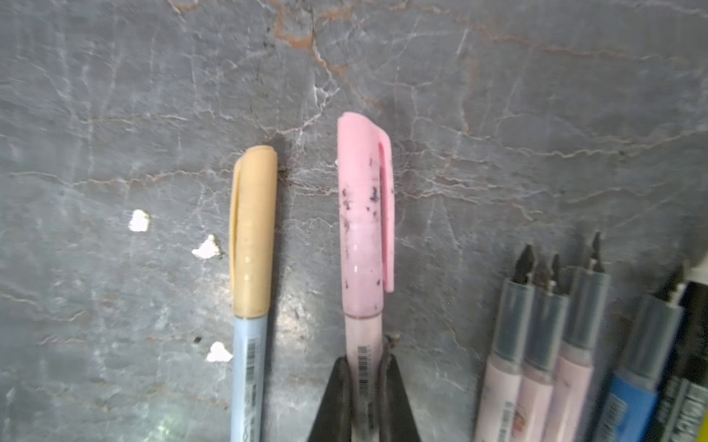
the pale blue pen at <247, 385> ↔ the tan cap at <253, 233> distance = 5.3 centimetres
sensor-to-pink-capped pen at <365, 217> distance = 8.5 centimetres
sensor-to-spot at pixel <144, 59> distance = 11.2 centimetres
